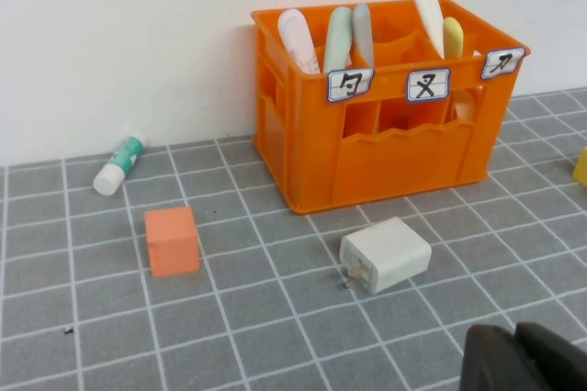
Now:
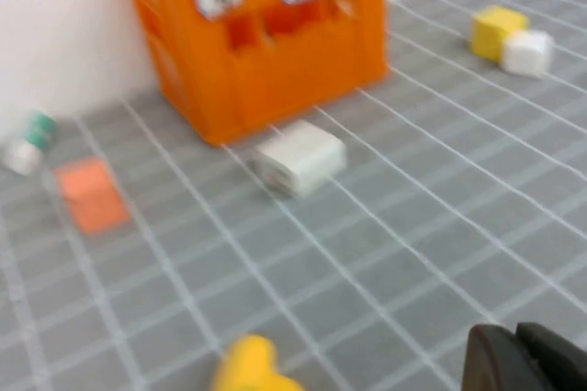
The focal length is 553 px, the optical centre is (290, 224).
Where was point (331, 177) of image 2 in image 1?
[410, 279]
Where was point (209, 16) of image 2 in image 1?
[332, 98]
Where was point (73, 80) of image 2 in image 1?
[175, 115]
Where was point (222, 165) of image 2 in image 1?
[302, 237]
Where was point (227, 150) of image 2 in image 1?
[311, 224]
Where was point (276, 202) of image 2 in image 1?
[350, 292]
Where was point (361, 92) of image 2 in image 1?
[455, 194]
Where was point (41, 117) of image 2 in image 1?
[135, 142]
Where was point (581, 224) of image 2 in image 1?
out of view
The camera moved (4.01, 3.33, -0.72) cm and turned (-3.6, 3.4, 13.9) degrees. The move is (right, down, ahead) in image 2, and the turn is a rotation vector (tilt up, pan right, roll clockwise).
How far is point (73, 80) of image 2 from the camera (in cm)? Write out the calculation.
In image 1: (175, 115)
Lens distortion: small
Corrected for the turn = (175, 115) rotated by (3.6, -3.4, -13.9) degrees = (111, 113)
Shift in x = 111 - 73 = 38 px
Pixels from centre = 111 - 290 = -179 px
Depth = (focal length · move right - pixels from centre · move ahead) / shift = (553 · 4.01 - (-179) · (-0.72)) / 38 = (2217.53 - 128.88) / 38 = 2088.65 / 38 = 55.0 cm
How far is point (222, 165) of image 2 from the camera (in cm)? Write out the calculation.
In image 1: (302, 237)
Lens distortion: small
Corrected for the turn = (302, 237) rotated by (3.6, -3.4, -13.9) degrees = (268, 203)
Shift in x = 268 - 222 = 46 px
Pixels from centre = 268 - 290 = -22 px
Depth = (focal length · move right - pixels from centre · move ahead) / shift = (553 · 4.01 - (-22) · (-0.72)) / 46 = (2217.53 - 15.84) / 46 = 2201.69 / 46 = 47.9 cm
